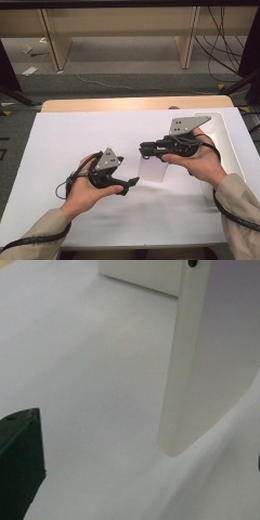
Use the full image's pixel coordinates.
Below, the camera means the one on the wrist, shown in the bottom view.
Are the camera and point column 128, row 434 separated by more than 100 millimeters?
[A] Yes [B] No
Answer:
A
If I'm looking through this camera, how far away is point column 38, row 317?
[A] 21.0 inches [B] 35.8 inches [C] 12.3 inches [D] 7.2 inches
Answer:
C
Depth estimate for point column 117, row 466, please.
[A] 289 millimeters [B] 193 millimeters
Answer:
B
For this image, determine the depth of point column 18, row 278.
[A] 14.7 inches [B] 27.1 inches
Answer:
A
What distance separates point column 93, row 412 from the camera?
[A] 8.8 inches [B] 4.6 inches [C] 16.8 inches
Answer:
A
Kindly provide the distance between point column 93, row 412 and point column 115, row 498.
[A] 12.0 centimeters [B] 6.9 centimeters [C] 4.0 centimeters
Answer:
B
